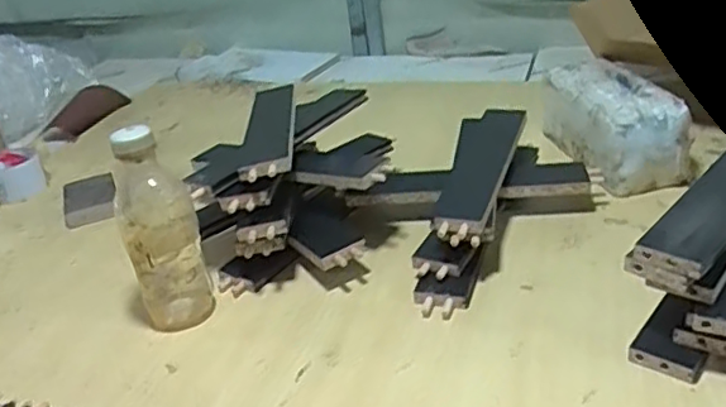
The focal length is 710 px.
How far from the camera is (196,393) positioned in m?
0.648

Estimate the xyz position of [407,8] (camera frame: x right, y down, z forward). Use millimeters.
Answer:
(102, -443, 1603)

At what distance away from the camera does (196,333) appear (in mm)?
730

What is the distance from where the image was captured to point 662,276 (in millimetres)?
586

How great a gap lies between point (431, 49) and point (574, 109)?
1.893ft

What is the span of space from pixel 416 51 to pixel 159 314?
94.0 cm

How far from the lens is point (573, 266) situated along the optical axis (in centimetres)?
75.3

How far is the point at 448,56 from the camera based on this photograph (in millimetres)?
1434

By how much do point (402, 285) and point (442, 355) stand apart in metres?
0.110

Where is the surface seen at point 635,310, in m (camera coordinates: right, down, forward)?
(0.258, 0.101, 0.670)

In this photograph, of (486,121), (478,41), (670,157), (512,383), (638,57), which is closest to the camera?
(512,383)

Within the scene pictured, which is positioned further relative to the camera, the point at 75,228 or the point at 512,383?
the point at 75,228

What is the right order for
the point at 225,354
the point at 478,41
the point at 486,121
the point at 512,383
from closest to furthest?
the point at 512,383 → the point at 225,354 → the point at 486,121 → the point at 478,41

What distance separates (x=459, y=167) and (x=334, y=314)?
25.5 centimetres

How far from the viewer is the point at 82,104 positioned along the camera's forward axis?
1302mm

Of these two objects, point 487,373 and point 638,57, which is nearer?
point 487,373

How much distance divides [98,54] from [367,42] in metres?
0.721

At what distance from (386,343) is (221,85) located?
91.7 centimetres

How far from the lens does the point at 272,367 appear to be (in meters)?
0.669

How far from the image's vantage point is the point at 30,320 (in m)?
0.782

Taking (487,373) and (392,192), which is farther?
(392,192)

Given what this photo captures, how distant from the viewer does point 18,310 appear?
793mm

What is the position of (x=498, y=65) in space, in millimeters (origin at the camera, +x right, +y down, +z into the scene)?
(262, -267, 1361)
